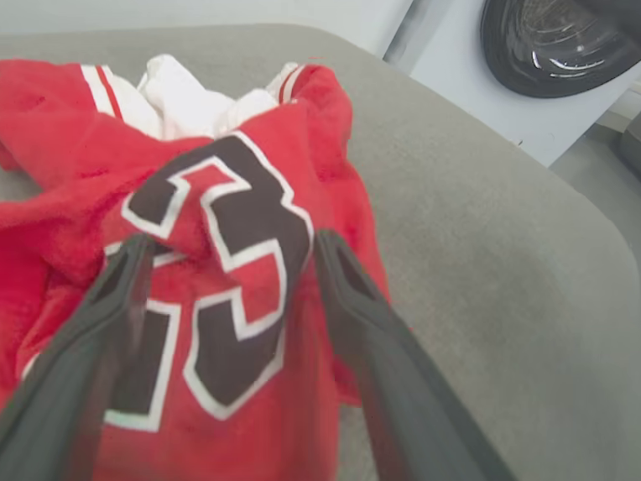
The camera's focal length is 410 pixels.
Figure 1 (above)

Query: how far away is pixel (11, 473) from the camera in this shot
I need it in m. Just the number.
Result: 0.050
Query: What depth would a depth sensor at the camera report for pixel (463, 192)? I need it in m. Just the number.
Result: 0.362
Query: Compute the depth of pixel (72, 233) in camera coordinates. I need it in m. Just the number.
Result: 0.127
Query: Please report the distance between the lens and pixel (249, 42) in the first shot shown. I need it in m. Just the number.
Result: 0.423
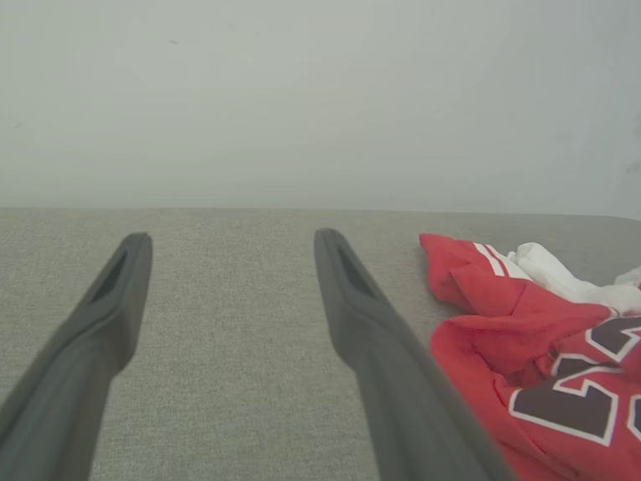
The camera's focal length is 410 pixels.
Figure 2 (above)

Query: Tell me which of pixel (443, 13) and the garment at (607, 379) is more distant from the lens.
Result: pixel (443, 13)
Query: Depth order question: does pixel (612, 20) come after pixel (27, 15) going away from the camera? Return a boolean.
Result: True
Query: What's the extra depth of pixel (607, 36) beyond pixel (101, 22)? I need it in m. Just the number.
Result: 0.224
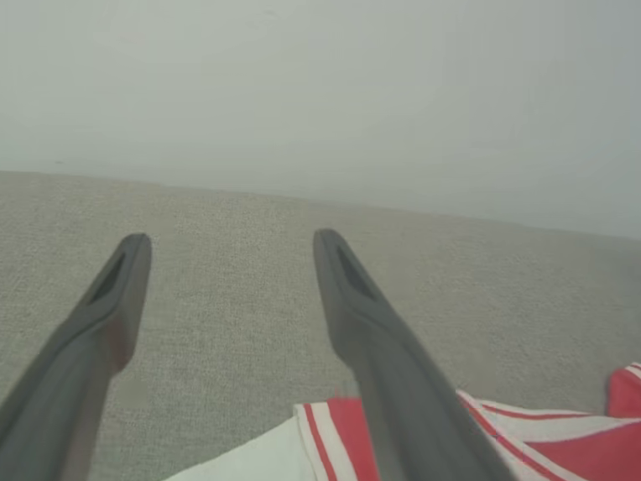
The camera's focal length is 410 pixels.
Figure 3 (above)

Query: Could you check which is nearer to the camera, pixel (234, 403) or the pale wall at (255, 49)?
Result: pixel (234, 403)
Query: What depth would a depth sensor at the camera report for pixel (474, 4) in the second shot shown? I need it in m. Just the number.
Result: 0.576
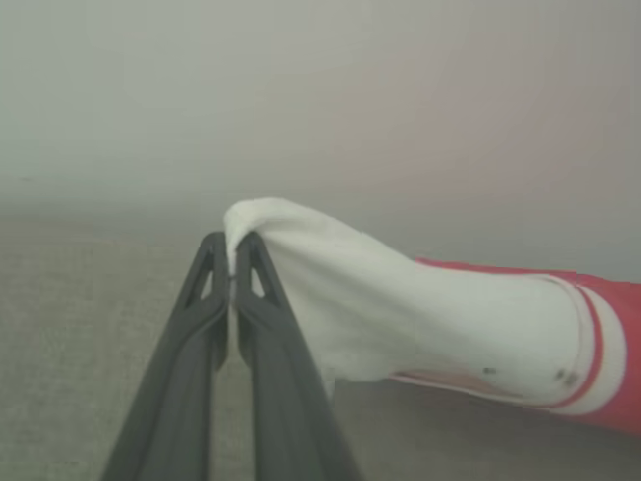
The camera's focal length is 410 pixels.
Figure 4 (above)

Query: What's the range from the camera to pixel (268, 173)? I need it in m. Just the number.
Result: 0.375
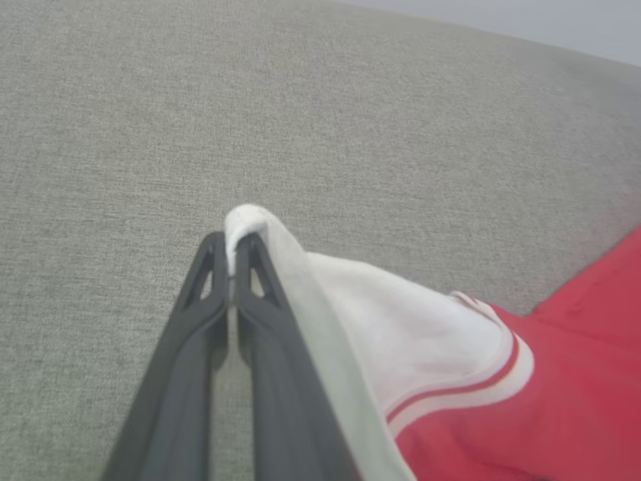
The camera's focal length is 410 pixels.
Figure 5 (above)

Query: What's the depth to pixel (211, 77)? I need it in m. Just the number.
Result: 0.265
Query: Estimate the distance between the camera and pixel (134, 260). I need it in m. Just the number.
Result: 0.180
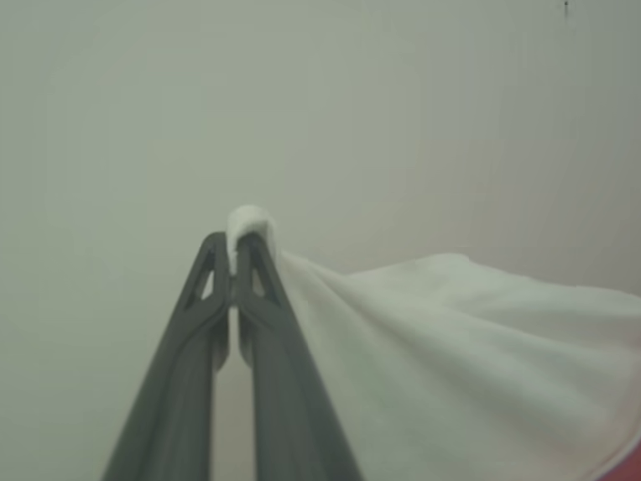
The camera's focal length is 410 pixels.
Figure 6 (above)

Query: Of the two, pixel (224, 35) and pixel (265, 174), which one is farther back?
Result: pixel (224, 35)
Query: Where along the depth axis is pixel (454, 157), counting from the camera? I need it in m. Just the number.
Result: 0.333
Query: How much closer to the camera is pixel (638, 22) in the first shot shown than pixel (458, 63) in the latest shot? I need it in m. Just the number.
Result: 0.198
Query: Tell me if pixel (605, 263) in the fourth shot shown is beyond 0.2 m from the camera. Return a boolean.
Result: True
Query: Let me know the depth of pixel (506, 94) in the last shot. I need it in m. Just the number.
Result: 0.346
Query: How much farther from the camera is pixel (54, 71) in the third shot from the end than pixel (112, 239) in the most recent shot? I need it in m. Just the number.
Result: 0.064
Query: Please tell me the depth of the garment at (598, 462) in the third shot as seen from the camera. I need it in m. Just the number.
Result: 0.222
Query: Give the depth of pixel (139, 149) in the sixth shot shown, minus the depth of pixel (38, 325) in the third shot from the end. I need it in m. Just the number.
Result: 0.041
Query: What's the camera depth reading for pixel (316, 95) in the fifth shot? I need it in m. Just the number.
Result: 0.282
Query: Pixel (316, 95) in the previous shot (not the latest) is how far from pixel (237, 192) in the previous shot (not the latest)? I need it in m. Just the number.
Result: 0.108
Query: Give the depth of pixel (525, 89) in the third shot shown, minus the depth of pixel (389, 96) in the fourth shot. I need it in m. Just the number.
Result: 0.213
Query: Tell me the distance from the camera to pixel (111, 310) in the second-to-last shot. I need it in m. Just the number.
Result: 0.167
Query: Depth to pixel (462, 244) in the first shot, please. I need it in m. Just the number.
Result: 0.309
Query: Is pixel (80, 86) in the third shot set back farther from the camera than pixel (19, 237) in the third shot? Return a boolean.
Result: True
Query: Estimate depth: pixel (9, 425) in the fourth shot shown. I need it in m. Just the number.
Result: 0.154
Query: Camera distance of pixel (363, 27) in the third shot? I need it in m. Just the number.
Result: 0.483
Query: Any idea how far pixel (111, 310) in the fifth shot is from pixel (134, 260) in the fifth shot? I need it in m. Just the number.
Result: 0.025
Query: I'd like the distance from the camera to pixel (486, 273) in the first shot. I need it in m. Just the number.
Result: 0.300
